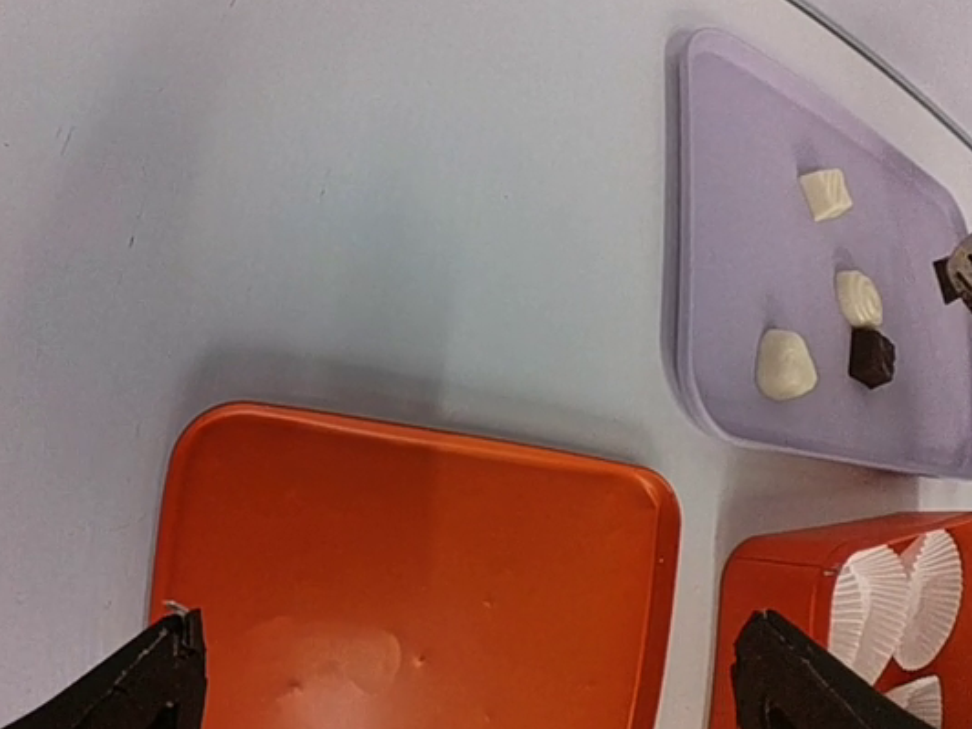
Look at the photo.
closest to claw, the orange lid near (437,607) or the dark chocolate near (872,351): orange lid
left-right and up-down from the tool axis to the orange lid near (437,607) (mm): 11 left; 77 down
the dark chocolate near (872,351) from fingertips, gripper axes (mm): 218 right; 41 down; 198 forward
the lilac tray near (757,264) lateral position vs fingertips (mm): 139 right
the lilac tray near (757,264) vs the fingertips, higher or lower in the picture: higher
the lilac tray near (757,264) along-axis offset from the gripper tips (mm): 208
